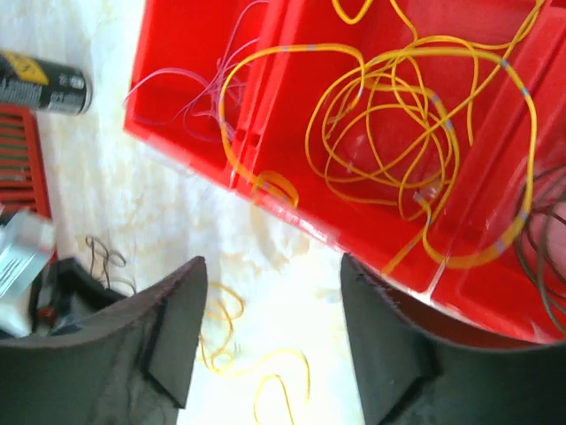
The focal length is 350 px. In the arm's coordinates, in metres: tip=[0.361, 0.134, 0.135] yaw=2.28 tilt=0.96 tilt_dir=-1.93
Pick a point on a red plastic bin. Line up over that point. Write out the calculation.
Red plastic bin: at (370, 230)
Spot straight below the gripper: (368, 235)
Gap right in the image ≈ 0.021 m
Gap up in the image ≈ 0.009 m
Image right, in the arm's axes = (cos(yaw), sin(yaw)) = (cos(2.28), sin(2.28)) = (-0.651, 0.759)
Image up, in the arm's axes = (-sin(yaw), cos(yaw)) = (-0.759, -0.651)
Move = gap right × image right + gap up × image up = 0.021 × (-0.651, 0.759) + 0.009 × (-0.759, -0.651) = (-0.021, 0.010) m
New position = tip + move = (0.361, 0.134) + (-0.021, 0.010) = (0.340, 0.144) m
Length of the move = √((-0.021)² + 0.010²) = 0.023 m
Lined up already (within 0.02 m)? 0.023 ≥ 0.02, so no
